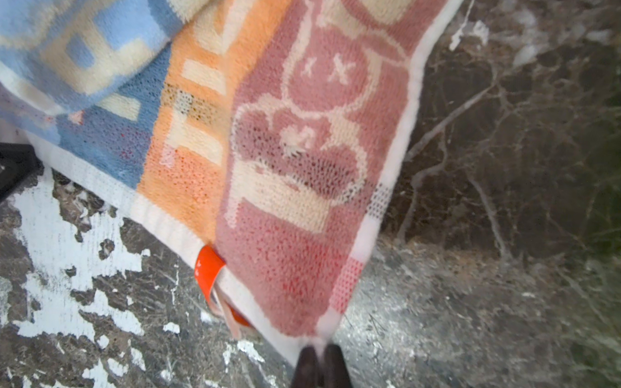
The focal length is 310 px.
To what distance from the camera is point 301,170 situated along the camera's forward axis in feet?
0.389

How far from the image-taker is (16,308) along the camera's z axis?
0.213 metres

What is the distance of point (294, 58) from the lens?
11.9cm

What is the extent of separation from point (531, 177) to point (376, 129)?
68 mm

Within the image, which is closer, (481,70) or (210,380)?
(481,70)

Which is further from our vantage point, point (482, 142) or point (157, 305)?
point (157, 305)

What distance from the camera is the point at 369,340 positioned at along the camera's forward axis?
5.90 inches

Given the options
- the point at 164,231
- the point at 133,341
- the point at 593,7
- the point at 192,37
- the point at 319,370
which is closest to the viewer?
the point at 319,370

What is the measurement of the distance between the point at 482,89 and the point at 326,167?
0.231ft

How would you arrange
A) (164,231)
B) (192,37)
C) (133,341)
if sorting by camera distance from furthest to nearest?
(133,341) → (164,231) → (192,37)

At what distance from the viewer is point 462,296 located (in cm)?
13.5

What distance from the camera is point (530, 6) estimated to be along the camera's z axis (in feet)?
0.370

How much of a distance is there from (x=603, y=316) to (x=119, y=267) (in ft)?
0.788

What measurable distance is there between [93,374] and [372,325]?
7.35 inches

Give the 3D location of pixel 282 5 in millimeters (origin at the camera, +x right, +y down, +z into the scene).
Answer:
(-11, -70, 121)

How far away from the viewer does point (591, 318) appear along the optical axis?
0.405 ft

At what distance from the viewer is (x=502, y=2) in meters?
0.115

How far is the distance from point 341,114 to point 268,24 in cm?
4.7

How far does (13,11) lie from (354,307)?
7.19 inches

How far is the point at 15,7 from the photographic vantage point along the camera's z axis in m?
0.120

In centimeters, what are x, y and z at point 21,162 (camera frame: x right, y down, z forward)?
(-16.3, -1.7, 17.7)

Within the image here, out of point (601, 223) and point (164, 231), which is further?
point (164, 231)

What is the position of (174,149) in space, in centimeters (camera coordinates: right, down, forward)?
(-6.6, -2.1, 15.2)
